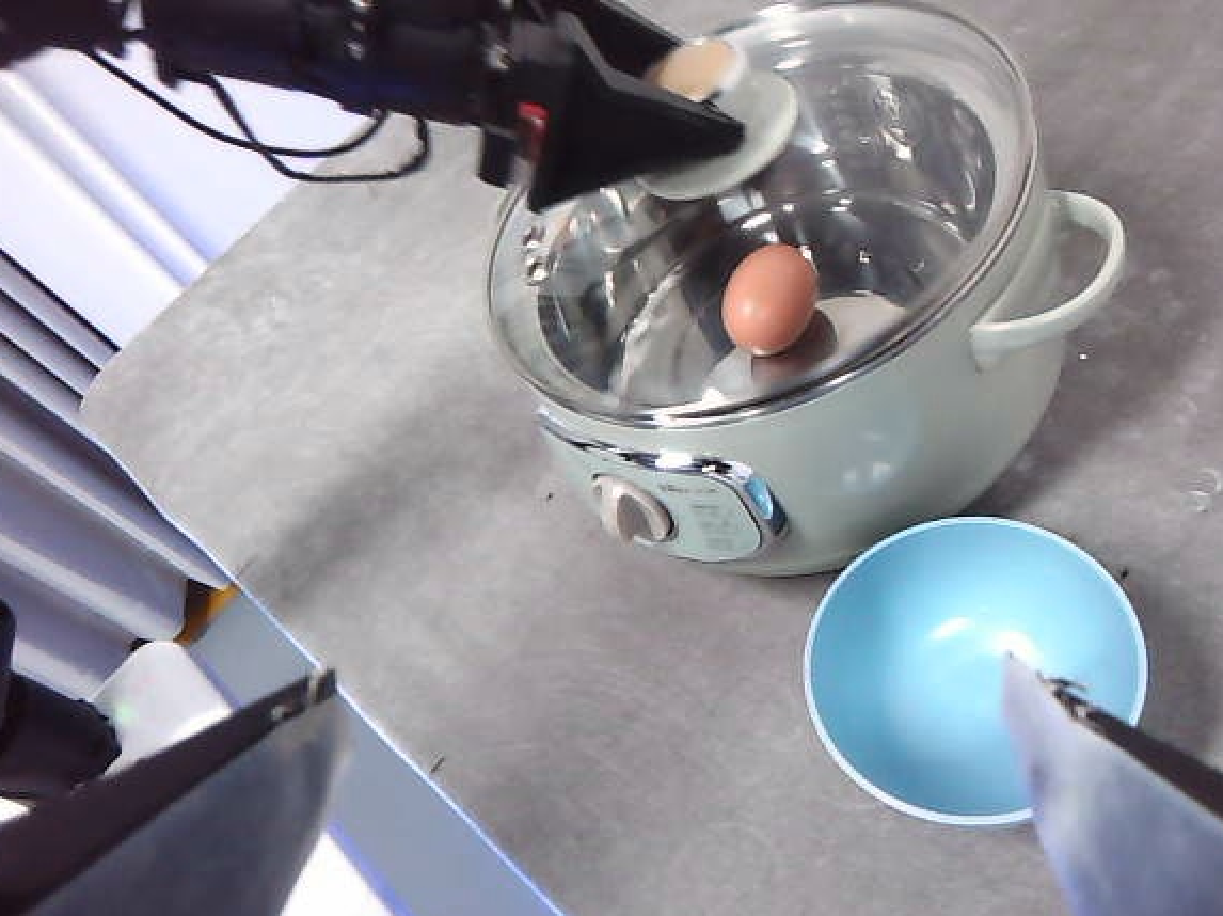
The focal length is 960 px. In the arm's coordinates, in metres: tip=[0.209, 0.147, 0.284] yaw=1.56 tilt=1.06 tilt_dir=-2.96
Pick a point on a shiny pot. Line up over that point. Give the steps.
Shiny pot: at (722, 458)
Going straight down, the gripper lands: below the image
Error right in the image: about -0.035 m
Error up in the image: about 0.181 m
Image right, in the arm's axes = (cos(yaw), sin(yaw)) = (cos(1.56), sin(1.56)) = (0.011, 1.000)
Image up, in the arm's axes = (-sin(yaw), cos(yaw)) = (-1.000, 0.011)
Move = error right * image right + error up * image up = -0.035 * (0.011, 1.000) + 0.181 * (-1.000, 0.011) = (-0.181, -0.033) m
New position = tip + move = (0.209, 0.147) + (-0.181, -0.033) = (0.028, 0.114) m
Length of the move = sqrt((-0.181)^2 + (-0.033)^2) = 0.184 m
Lined up before the move (within 0.02 m)? 0.184 >= 0.02, so no
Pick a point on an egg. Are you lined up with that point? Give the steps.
Egg: at (775, 287)
Going straight down, the gripper lands: below the image
Error right in the image: about -0.013 m
Error up in the image: about 0.296 m
Image right, in the arm's axes = (cos(yaw), sin(yaw)) = (cos(1.56), sin(1.56)) = (0.011, 1.000)
Image up, in the arm's axes = (-sin(yaw), cos(yaw)) = (-1.000, 0.011)
Move = error right * image right + error up * image up = -0.013 * (0.011, 1.000) + 0.296 * (-1.000, 0.011) = (-0.296, -0.010) m
New position = tip + move = (0.209, 0.147) + (-0.296, -0.010) = (-0.087, 0.137) m
Length of the move = sqrt((-0.296)^2 + (-0.010)^2) = 0.296 m
Lined up (within 0.02 m)? 0.296 >= 0.02, so no
